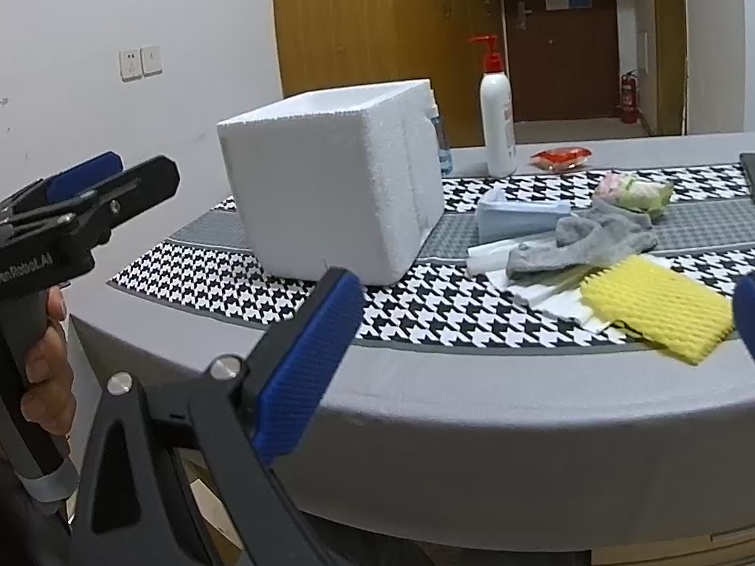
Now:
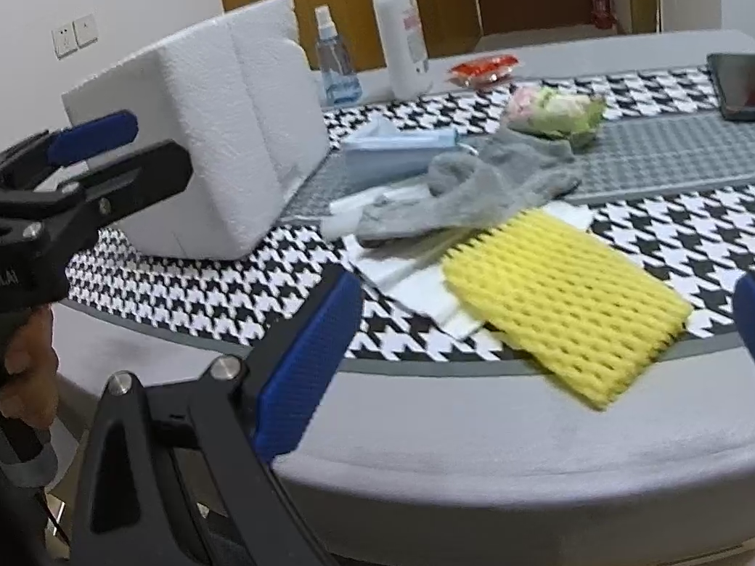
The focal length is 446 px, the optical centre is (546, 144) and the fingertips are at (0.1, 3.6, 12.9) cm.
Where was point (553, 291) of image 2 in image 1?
[656, 300]
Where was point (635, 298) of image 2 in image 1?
[708, 302]
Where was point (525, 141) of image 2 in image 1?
[620, 212]
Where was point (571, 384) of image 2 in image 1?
[676, 350]
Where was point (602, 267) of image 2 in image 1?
[685, 287]
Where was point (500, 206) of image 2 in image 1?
[609, 254]
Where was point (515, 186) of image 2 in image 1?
[615, 242]
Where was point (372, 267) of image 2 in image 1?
[522, 291]
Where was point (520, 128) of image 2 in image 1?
[613, 203]
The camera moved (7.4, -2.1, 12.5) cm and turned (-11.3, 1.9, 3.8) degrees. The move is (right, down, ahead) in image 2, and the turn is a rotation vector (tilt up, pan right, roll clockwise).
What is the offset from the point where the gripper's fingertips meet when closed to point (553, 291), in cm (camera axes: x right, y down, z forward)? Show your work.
Match in image 1: (656, 300)
Lens distortion: too large to triangulate
Depth by eye ≈ 20.3 cm
Right of the camera ≈ 0.3 cm
Down from the camera ≈ 7.0 cm
Offset = (right, down, depth) − fingertips = (0.3, 7.0, 20.3) − (0.1, 3.6, 12.9) = (0.2, 3.4, 7.4) cm
Between the fingers? no
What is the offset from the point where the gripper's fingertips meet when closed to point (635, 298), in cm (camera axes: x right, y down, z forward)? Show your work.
Match in image 1: (708, 302)
Lens distortion: too large to triangulate
Depth by eye ≈ 19.0 cm
Right of the camera ≈ 4.0 cm
Down from the camera ≈ 7.0 cm
Offset = (right, down, depth) − fingertips = (4.0, 7.0, 19.0) − (0.1, 3.6, 12.9) = (3.9, 3.4, 6.1) cm
Between the fingers? no
